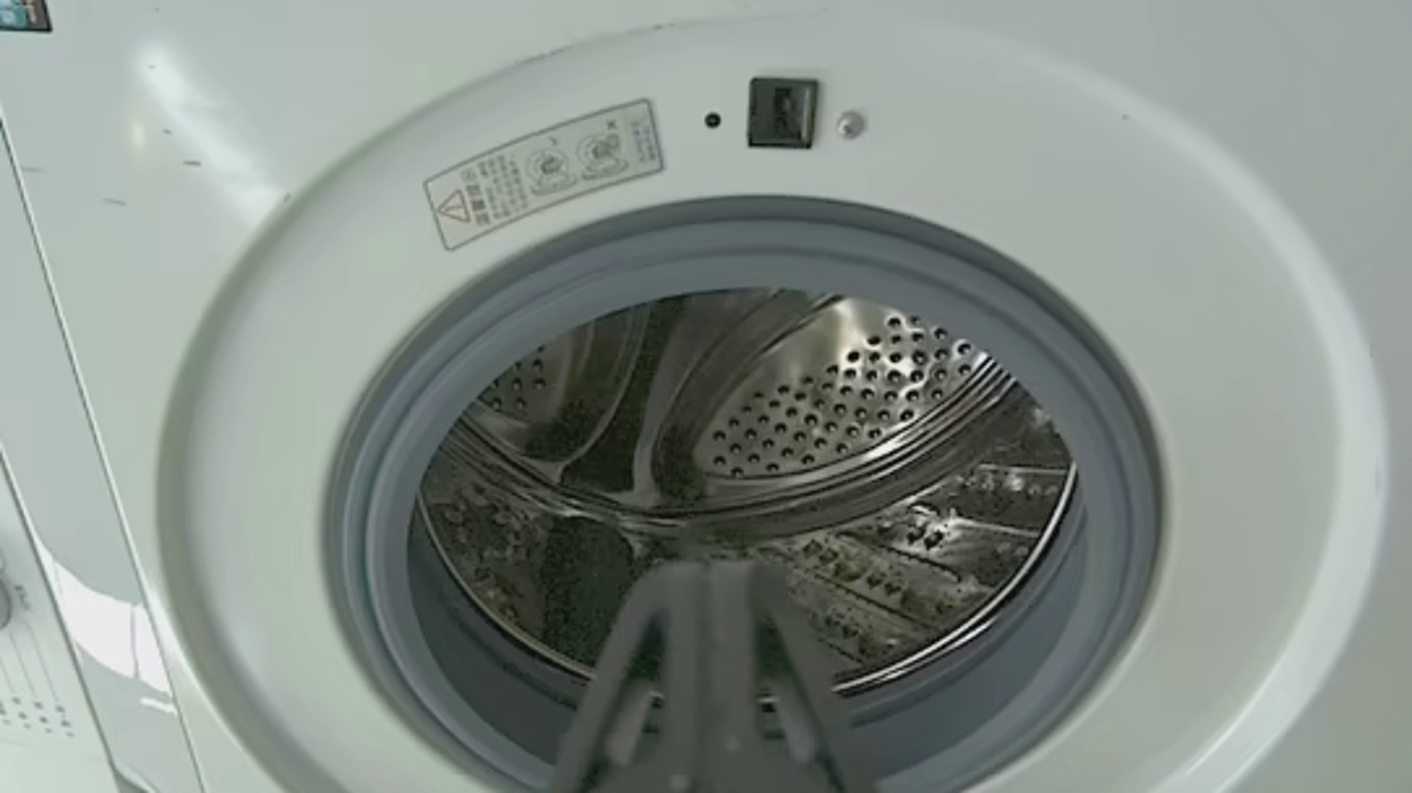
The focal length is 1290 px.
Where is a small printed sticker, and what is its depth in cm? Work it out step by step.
Pixel: (580, 157)
Edge pixels: (433, 213), (655, 130)
Size in the image = √((655 − 433)² + (213 − 130)²) = 237 px
Real size ≈ 8.0 cm
Distance = focal length × real size / size in the image = 1290 × 8.0 / 237 = 43.5 cm
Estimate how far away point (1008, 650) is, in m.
0.608
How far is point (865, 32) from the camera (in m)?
0.397
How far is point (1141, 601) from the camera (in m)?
0.553
